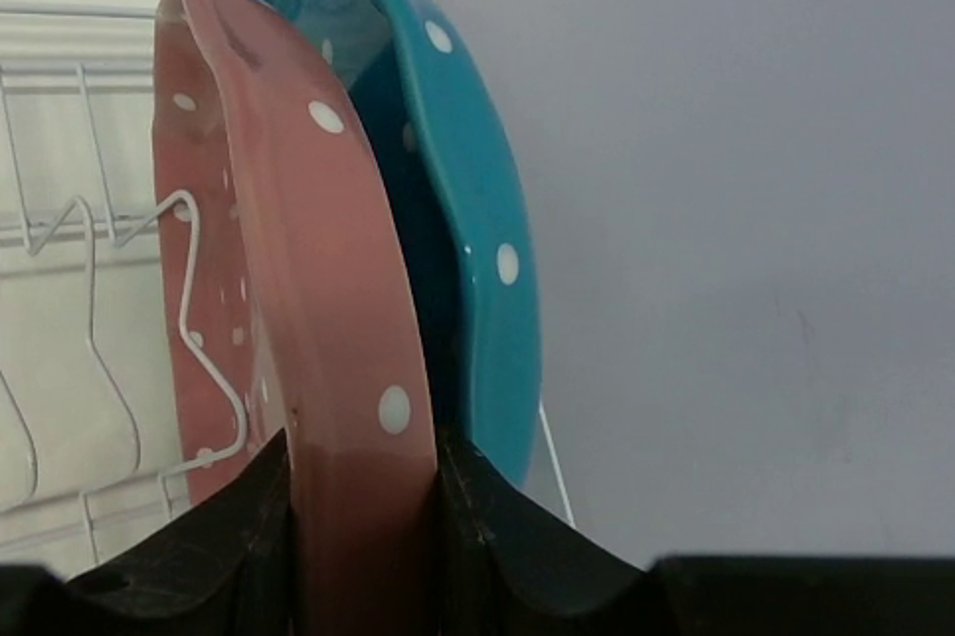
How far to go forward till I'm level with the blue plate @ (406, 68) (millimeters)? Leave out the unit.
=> 51
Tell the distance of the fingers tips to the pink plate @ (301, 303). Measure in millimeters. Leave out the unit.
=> 46
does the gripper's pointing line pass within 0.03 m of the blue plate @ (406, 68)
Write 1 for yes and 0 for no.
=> 0
